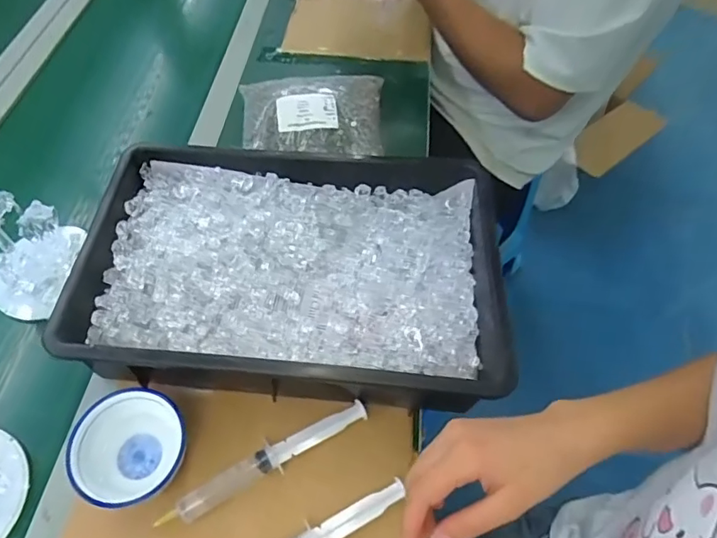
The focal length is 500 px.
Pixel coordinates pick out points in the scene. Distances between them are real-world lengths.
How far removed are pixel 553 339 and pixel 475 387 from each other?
103.5cm

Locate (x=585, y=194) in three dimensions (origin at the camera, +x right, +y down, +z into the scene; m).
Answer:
(0.626, -0.209, 1.500)

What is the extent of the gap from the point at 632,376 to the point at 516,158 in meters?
0.762

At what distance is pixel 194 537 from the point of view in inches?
16.48

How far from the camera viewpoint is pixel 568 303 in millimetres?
1469

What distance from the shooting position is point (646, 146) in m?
1.560

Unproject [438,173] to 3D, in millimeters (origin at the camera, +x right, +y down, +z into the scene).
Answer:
(88, -108, 587)

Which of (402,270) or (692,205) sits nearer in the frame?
(402,270)

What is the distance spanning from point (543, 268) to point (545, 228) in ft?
0.383

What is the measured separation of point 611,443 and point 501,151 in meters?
0.659

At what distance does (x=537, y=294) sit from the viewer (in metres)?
1.447

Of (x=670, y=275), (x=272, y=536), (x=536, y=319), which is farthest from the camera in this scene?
(x=670, y=275)

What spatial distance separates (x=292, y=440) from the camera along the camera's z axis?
0.466m

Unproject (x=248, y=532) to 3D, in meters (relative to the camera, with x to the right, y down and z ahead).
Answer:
(-0.096, 0.227, 0.425)

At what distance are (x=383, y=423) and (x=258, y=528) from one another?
148mm

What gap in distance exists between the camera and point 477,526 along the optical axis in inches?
13.42

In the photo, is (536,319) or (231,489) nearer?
(231,489)

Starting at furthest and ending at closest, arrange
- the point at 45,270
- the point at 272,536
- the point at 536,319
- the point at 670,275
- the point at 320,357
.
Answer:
the point at 670,275 → the point at 536,319 → the point at 45,270 → the point at 320,357 → the point at 272,536

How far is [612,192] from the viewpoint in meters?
1.553

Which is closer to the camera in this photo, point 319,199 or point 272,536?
point 272,536

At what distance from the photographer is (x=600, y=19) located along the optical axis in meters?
0.646

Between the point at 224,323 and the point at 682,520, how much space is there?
0.394 m

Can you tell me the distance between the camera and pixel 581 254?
152.5 cm
